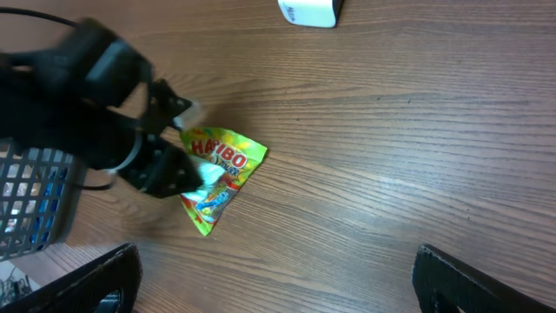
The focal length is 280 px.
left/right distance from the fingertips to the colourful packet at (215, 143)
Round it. From here, 10cm to the left.
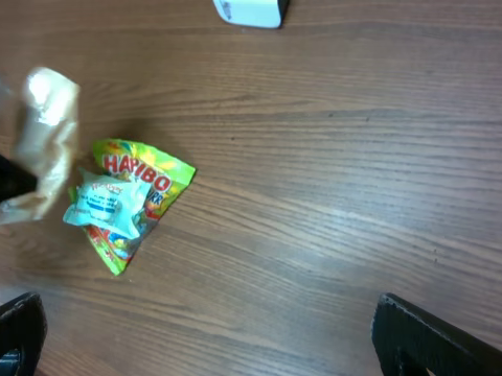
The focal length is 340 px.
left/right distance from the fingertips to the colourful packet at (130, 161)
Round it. From here, 10cm to the left.
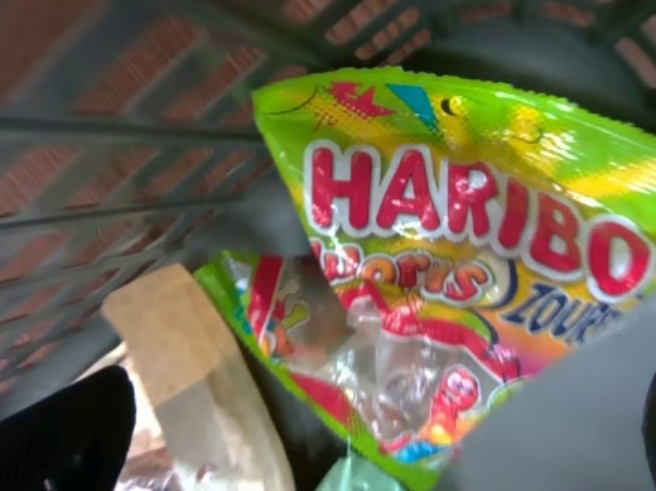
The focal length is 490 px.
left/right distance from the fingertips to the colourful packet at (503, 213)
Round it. From here, 3cm to the right.
